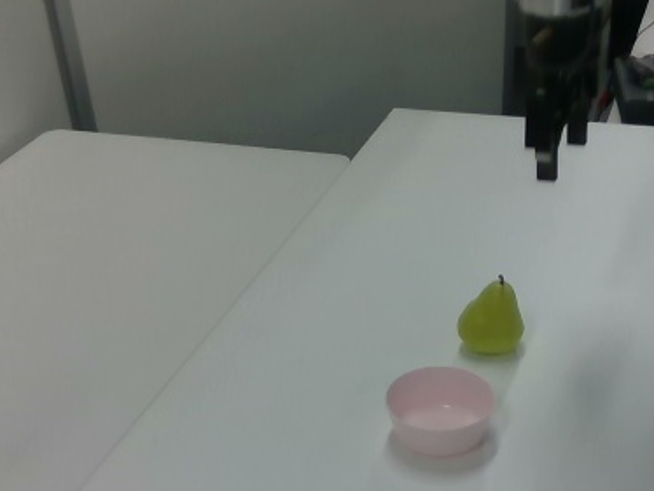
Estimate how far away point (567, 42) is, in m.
1.048
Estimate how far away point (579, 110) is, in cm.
116.6
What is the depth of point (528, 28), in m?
1.066
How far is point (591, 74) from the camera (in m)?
1.150
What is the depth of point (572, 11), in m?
1.023
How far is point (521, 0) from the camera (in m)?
1.050
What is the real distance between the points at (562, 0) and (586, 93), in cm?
13.5
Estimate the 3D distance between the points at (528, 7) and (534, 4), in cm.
0.9
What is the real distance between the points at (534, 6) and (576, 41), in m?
0.054
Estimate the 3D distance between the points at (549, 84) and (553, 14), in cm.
7.2
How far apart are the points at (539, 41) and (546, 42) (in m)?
0.008
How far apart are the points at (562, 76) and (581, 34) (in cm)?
4.6
